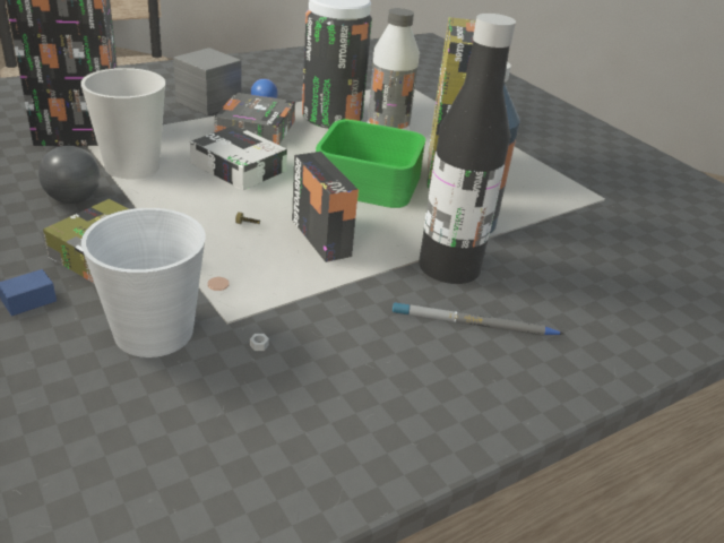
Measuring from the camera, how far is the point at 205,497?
45.7 centimetres

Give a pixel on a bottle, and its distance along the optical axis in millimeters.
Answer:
(470, 161), 597 millimeters

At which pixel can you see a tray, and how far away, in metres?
[376,148], 0.845 metres

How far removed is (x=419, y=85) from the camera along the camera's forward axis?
1.09m

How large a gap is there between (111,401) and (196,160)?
0.36m

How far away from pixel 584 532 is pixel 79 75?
121.6 centimetres

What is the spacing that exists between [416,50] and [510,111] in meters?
0.23

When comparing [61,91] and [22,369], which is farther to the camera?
[61,91]

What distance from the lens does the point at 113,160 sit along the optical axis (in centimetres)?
76.0

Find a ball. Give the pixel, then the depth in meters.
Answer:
[69, 174], 0.692 meters

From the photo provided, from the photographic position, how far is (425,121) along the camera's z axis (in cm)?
97.1

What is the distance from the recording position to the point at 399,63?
856mm

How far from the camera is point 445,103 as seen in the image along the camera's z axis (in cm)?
75.8

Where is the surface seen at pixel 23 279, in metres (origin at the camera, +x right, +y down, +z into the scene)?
(-0.275, 0.007, 0.589)

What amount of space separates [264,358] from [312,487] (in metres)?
0.13

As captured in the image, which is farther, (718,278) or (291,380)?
(718,278)

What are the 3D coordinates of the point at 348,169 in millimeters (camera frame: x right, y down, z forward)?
(-14, -107, 760)

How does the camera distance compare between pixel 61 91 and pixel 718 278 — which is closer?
pixel 718 278

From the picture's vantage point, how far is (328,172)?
66.7 cm

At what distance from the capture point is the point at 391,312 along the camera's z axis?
0.63 meters

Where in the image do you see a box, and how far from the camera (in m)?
(257, 115), 0.871 m
